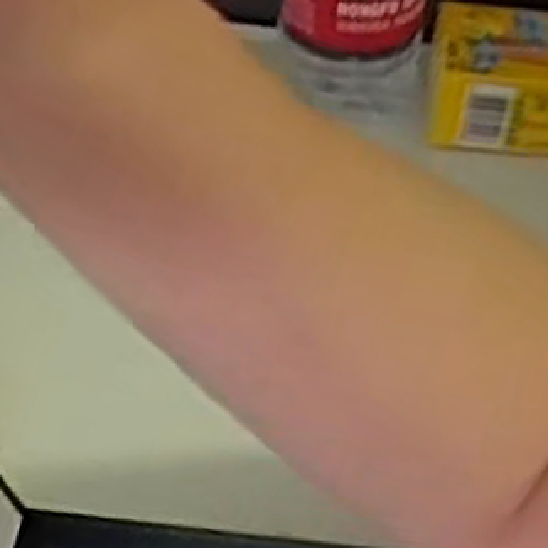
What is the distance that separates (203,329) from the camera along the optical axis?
0.27m

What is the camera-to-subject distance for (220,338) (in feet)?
0.90

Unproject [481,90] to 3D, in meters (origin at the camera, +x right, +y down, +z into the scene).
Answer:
(0.087, -0.077, 0.538)

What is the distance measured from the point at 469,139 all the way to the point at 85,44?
0.36 meters

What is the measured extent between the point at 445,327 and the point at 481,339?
0.038ft

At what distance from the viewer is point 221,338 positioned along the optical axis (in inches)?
10.81

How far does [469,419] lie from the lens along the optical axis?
1.006 feet

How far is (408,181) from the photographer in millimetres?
303

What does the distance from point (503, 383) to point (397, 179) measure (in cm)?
5.8

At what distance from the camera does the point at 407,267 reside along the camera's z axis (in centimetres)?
29.9

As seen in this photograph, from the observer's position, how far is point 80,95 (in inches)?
8.46

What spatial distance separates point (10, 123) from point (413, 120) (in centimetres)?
38.0

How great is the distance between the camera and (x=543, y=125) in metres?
0.54

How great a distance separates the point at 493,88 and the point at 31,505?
262 millimetres

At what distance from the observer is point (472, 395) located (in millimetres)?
307

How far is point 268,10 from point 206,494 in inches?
11.32

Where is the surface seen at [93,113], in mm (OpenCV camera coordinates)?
(-31, -27, 218)

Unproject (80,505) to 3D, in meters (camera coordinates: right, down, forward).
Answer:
(-0.065, 0.077, 0.419)

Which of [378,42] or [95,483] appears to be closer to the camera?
[95,483]
